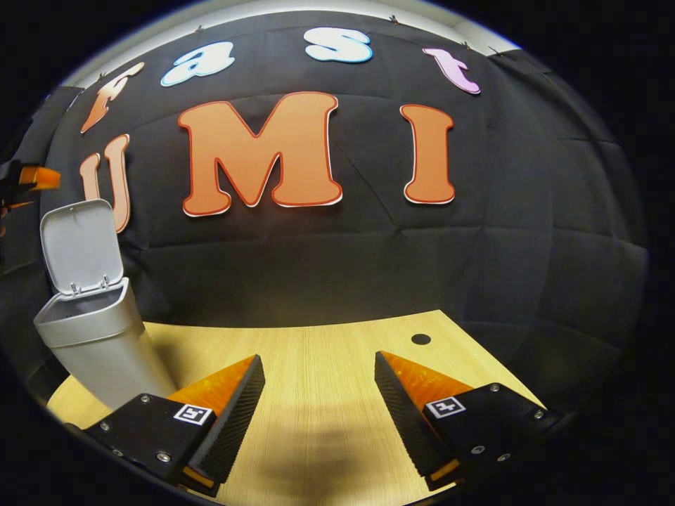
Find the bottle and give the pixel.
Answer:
The camera can't see the bottle from here.
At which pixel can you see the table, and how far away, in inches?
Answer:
[316, 344], 20.6 in
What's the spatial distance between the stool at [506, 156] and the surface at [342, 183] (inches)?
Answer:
I can't spot any stool.
